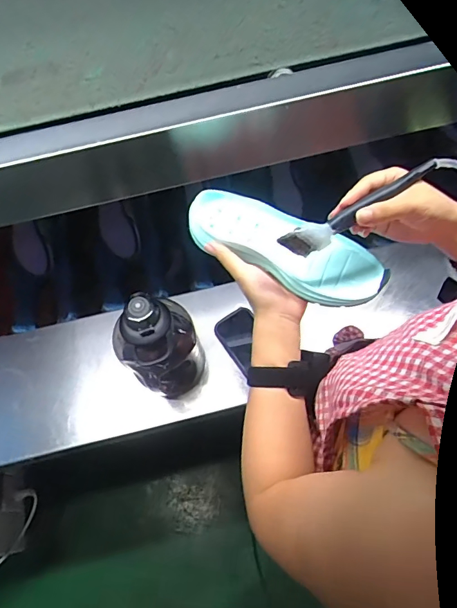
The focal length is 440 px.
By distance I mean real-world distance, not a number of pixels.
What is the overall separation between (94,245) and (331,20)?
2.088 ft

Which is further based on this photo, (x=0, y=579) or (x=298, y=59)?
(x=0, y=579)

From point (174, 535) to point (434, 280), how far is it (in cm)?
107.7

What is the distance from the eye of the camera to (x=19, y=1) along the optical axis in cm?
53.6

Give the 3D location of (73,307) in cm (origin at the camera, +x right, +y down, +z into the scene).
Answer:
(-36.2, 0.8, 102.6)

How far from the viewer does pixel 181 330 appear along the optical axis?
70.3cm

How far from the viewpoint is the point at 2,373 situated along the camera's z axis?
0.836 m

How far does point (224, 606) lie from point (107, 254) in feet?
3.592

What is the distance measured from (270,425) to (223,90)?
0.377 m

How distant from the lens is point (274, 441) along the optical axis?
1.464 ft

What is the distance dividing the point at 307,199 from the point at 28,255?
611 millimetres

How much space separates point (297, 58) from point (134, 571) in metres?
1.404

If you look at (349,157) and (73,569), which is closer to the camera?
(349,157)

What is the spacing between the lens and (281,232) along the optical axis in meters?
0.512

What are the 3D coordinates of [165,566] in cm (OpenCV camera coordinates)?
(-18.9, 79.2, 132.6)

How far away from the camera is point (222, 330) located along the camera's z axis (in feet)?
2.739

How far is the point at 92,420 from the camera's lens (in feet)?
2.608

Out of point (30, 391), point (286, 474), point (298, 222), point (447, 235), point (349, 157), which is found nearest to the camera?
point (286, 474)

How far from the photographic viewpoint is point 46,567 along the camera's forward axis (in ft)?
4.345

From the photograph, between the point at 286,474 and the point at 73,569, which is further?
the point at 73,569

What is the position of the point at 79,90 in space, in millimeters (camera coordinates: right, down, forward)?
(-181, -259, 535)

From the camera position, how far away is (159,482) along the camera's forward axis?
145.6cm

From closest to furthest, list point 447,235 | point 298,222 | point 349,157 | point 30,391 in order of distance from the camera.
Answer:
point 447,235
point 298,222
point 349,157
point 30,391
